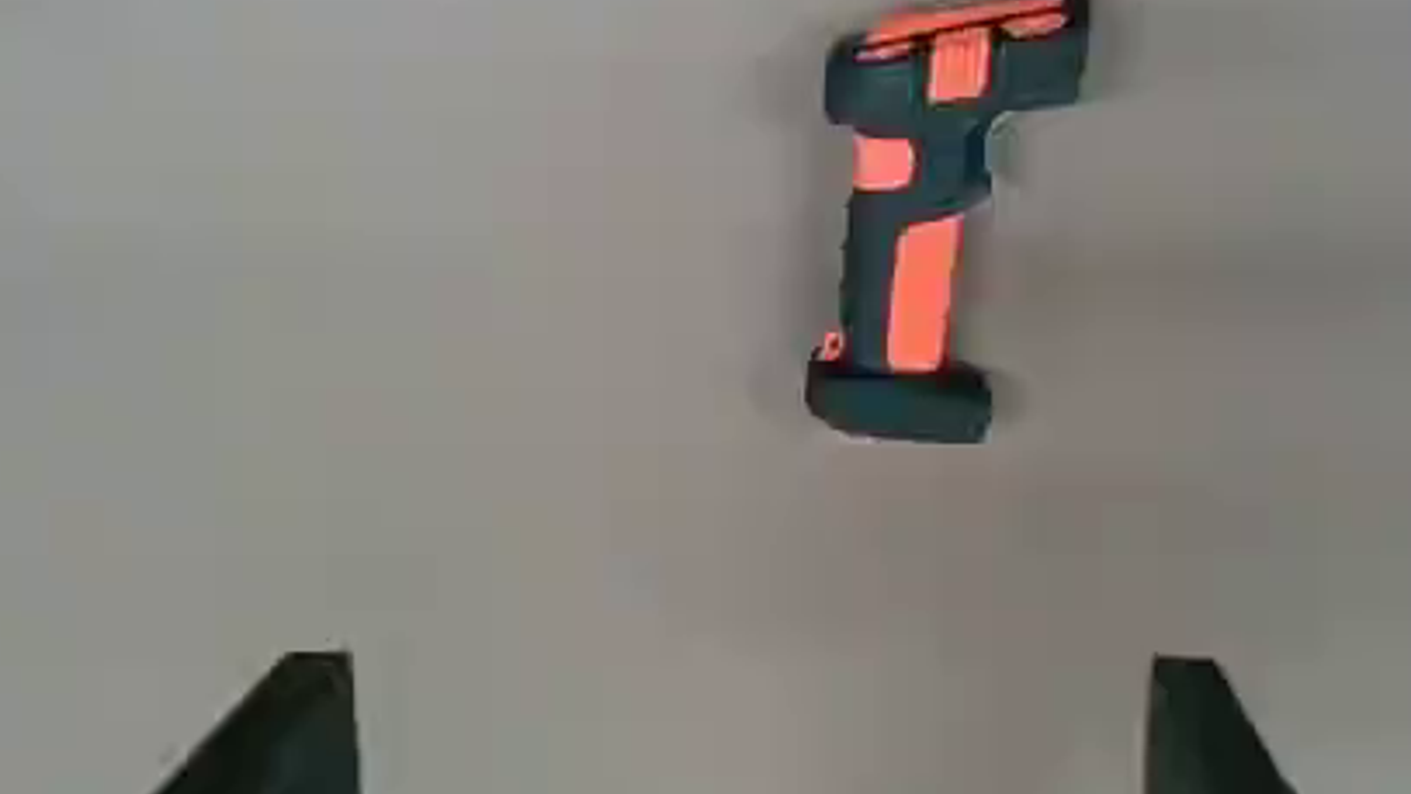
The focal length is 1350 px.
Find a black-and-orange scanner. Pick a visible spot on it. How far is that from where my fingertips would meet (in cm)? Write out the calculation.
Where the fingertips would meet: pixel (759, 677), depth ≈ 15.6 cm
Black-and-orange scanner: pixel (927, 213), depth ≈ 53.1 cm
Forward = object depth - fingertip depth = 53.1 - 15.6 = 37.5 cm
Right of the fingertips ≈ 4.6 cm
Down from the fingertips ≈ -6.2 cm
Total distance = √(forward² + right² + down²) = √(37.5² + 4.6² + (-6.2)²) = 38.3 cm
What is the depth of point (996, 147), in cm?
57.2
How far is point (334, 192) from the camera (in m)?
0.579
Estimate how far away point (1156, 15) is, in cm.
55.8
